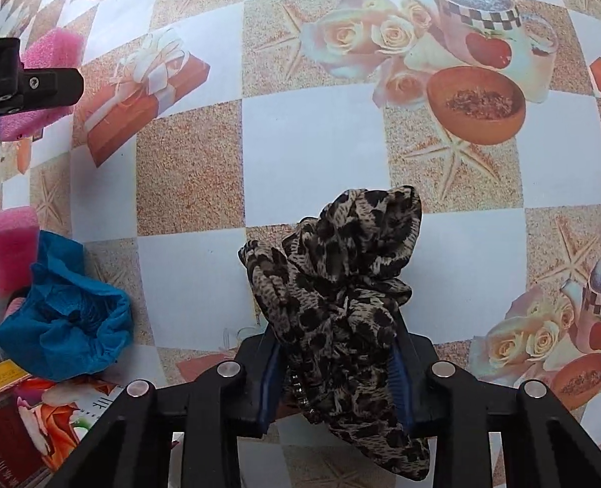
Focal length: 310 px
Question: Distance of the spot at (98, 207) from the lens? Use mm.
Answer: 157 mm.

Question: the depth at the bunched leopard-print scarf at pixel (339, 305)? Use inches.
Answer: 3.7 in.

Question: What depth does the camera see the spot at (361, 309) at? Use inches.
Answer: 3.6 in.

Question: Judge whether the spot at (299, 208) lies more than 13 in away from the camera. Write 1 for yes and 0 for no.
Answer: 0

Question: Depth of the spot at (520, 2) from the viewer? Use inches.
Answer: 3.9 in.

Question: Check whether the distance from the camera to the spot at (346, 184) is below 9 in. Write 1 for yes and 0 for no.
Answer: 1

